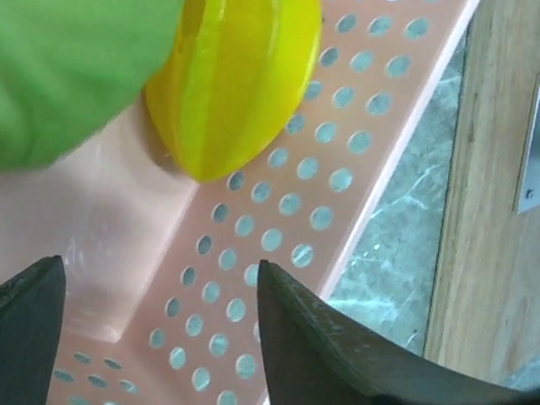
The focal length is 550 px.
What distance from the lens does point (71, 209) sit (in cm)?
20.7

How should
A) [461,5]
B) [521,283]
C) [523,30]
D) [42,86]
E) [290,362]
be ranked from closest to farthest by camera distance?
1. [290,362]
2. [42,86]
3. [461,5]
4. [523,30]
5. [521,283]

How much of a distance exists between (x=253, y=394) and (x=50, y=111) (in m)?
0.116

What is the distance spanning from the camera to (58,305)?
5.30 inches

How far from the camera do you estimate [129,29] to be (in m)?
0.142

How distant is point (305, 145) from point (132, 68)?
7.9 cm

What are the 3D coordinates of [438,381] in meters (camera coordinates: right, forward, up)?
(0.021, 0.073, -0.023)

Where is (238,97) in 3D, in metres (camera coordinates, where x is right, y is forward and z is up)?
(-0.011, 0.185, 0.035)

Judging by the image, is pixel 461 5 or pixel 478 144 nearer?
pixel 461 5

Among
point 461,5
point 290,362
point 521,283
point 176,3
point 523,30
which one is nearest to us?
point 290,362

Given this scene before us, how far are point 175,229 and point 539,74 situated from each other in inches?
10.91

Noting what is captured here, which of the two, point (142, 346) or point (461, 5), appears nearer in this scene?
point (461, 5)

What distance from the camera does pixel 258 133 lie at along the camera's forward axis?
0.195 m

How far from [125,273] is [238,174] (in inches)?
2.62

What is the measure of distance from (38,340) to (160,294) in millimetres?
118

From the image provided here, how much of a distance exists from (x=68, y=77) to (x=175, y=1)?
0.040 metres

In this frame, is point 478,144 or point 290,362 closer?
point 290,362

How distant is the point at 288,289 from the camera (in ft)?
0.391

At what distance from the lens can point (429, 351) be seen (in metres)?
0.425

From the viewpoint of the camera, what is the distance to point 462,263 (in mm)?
399

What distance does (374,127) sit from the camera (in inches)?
7.56

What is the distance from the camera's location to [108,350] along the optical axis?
222mm

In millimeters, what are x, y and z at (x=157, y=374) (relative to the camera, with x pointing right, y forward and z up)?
(-45, 215, -70)
